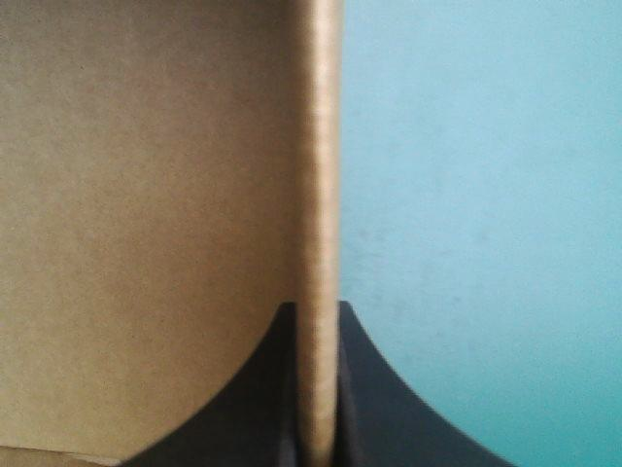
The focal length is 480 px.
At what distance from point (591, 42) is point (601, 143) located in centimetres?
6.0

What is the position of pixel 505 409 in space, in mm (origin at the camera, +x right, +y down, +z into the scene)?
(115, 116, 283)

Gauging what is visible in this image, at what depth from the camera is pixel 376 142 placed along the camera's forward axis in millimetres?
271

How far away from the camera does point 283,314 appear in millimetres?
110

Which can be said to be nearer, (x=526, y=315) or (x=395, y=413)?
(x=395, y=413)

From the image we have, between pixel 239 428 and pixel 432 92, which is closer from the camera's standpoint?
pixel 239 428

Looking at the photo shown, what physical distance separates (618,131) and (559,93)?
4.4cm

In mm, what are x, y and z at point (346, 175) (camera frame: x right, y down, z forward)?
(21, -20, 269)

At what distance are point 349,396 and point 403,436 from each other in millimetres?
13

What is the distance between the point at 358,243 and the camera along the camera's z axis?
27.1 centimetres

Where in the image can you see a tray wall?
[319, 146]

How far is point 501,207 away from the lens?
28.1 cm

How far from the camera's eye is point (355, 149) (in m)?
0.269

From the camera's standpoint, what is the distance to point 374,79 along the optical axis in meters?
0.269

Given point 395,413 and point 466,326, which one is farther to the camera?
point 466,326

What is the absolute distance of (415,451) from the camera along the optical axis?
6.2 cm

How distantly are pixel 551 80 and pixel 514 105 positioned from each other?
0.089 ft

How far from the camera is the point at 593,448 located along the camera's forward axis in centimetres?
29.1
